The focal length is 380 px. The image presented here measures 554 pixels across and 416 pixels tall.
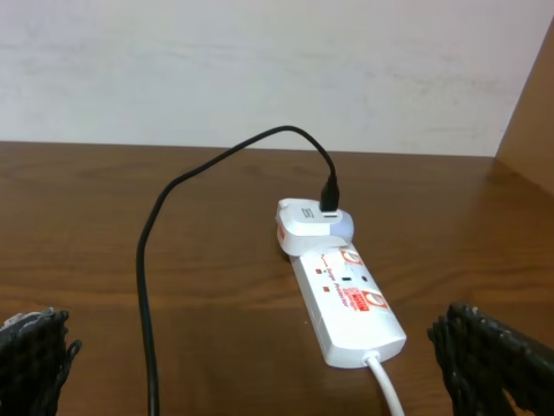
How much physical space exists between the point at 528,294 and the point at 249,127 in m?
0.421

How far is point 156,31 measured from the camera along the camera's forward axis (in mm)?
506

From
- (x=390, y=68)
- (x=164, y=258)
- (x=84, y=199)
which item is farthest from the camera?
(x=390, y=68)

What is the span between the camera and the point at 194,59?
1.755ft

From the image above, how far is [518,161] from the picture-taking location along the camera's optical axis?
66.9 cm

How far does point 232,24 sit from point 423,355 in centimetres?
46.7

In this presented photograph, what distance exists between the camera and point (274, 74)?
22.36 inches

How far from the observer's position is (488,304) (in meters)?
0.369

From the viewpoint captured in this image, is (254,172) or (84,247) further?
(254,172)

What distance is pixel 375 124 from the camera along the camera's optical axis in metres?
0.643

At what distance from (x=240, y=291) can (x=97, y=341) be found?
0.408 ft

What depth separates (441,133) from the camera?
675 millimetres

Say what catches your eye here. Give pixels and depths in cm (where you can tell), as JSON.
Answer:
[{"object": "socket", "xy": [346, 294], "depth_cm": 31.1}, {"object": "charger cable", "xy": [142, 266]}]

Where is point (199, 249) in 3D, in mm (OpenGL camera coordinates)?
(-82, -43, -386)

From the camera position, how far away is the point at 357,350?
27.5 centimetres

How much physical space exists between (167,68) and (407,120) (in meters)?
0.400

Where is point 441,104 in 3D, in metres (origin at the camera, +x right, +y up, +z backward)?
(0.271, 0.172, -0.646)

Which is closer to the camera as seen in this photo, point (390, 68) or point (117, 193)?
point (117, 193)
